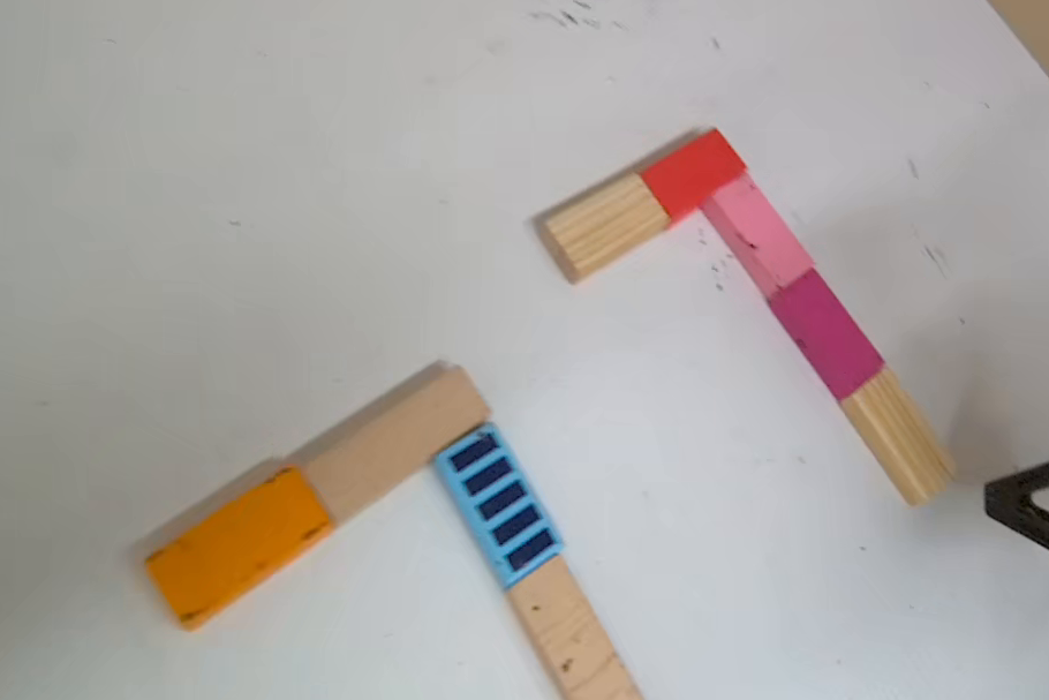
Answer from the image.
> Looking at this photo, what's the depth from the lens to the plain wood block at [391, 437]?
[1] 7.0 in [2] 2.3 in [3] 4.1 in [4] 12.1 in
4
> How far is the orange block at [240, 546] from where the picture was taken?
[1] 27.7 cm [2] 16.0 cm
1
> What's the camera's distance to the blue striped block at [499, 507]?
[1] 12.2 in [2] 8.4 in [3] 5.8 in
1
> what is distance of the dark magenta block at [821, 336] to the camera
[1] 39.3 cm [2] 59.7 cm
1
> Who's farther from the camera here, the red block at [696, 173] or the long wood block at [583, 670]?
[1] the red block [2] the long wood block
1
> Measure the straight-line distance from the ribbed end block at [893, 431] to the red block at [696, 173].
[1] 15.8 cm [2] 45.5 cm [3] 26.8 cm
1
